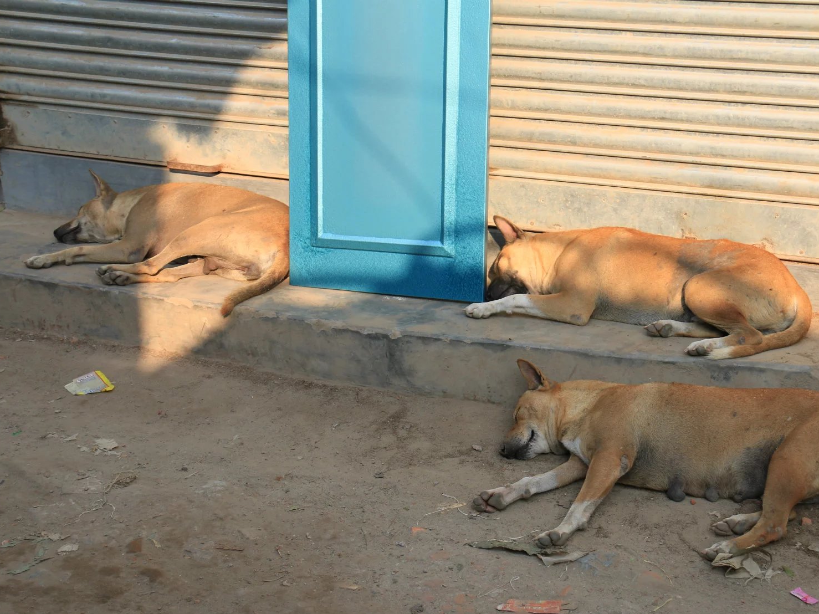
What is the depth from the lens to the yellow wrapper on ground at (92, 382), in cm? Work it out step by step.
Edge pixels: (64, 388), (110, 381)
Real size parallel to the image plane: about 30.0 cm
Size in the image = sqrt((110 - 64)^2 + (388 - 381)^2) = 47 px
Focal length: about 900 px
Depth = focal length * real size / size in the image = 900 * 30.0 / 47 = 574.5 cm
